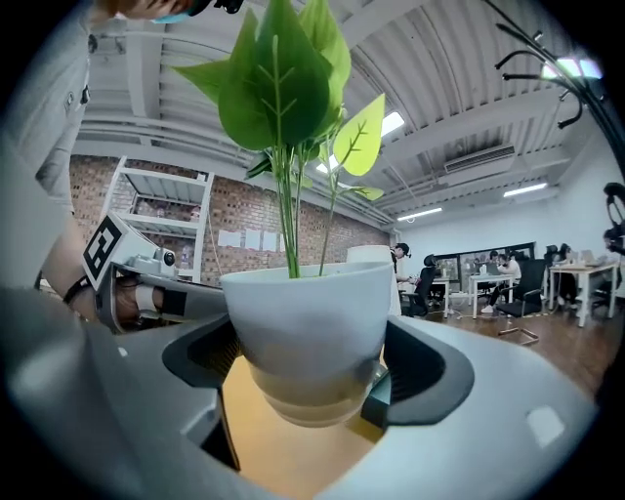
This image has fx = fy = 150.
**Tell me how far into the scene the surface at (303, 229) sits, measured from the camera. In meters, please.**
around 2.758 m

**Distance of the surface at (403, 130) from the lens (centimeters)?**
around 165.4 cm

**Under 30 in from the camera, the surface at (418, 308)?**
no

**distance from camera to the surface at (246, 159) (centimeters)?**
around 187.8 cm

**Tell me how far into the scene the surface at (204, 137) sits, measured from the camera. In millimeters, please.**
around 1417 mm

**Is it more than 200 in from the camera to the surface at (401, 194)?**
no

